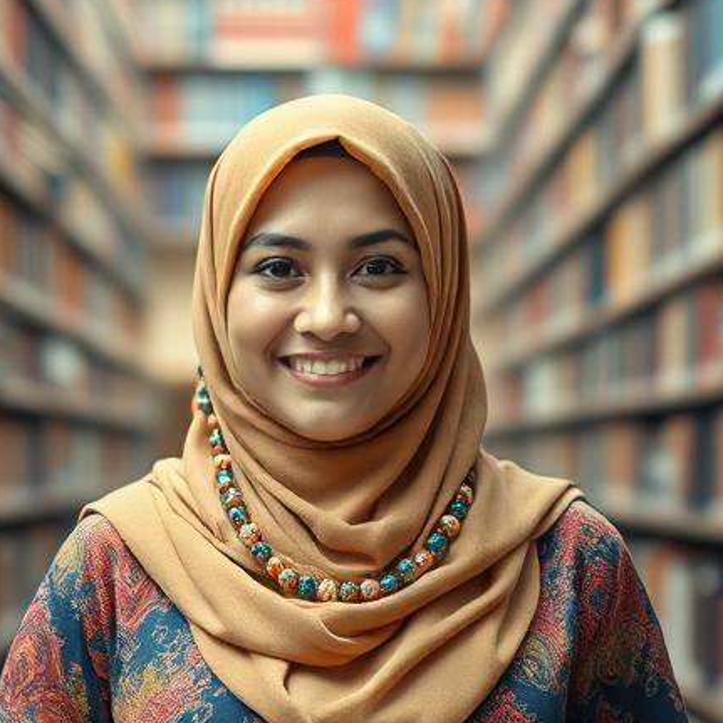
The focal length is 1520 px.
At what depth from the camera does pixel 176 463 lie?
130 cm

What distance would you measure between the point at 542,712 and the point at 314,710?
0.18m

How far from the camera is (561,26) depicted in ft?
16.1

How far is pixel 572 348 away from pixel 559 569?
4096 mm

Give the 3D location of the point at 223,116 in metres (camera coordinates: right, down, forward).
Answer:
(-0.63, -1.11, 6.99)

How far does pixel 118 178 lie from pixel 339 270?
512 cm

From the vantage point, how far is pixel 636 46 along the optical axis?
3885 mm

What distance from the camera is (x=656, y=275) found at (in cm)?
370

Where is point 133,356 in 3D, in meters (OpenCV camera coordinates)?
(-1.03, -0.02, 6.83)

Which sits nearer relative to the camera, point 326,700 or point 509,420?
point 326,700

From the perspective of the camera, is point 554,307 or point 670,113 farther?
point 554,307

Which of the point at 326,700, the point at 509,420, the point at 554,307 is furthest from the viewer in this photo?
the point at 509,420

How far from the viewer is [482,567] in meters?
1.18

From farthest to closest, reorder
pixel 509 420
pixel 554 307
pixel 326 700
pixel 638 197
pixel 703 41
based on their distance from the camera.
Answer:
1. pixel 509 420
2. pixel 554 307
3. pixel 638 197
4. pixel 703 41
5. pixel 326 700

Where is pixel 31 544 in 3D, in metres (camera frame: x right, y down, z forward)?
(-1.02, 0.56, 4.66)

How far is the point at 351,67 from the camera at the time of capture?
22.3 ft

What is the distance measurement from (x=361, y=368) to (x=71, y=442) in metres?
4.39

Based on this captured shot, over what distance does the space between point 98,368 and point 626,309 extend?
273 centimetres

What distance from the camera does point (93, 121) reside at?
5678 millimetres

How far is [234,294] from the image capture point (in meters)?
1.23

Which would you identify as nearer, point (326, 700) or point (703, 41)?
point (326, 700)

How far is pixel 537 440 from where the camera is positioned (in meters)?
6.00

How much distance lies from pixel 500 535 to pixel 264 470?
0.64 feet
